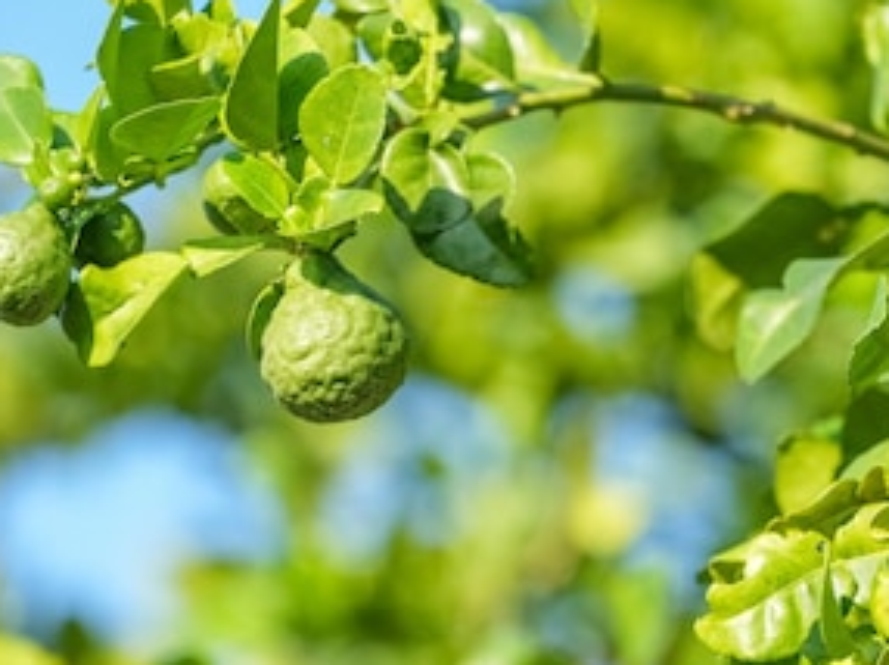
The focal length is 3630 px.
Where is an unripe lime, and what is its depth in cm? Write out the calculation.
Pixel: (331, 343)
Endpoints: (309, 256), (349, 417)
Span in pixels = √((349 - 309)² + (417 - 256)²) = 166 px
Real span ≈ 4.8 cm
Distance = focal length × real span / span in pixels = 3630 × 4.8 / 166 = 105.0 cm
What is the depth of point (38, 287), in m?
1.05
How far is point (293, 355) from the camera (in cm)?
105.1
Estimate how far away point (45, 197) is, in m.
1.08
